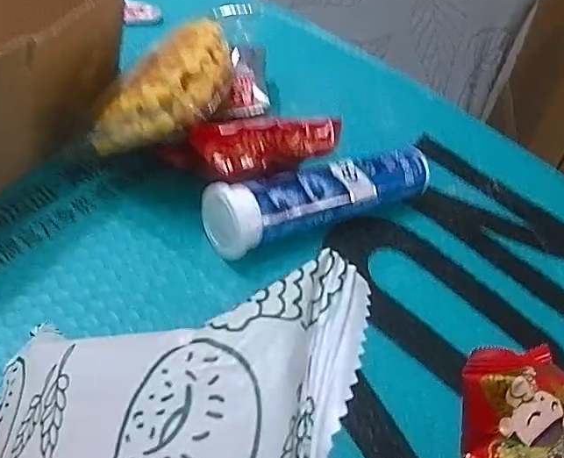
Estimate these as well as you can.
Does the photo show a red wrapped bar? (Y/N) Y
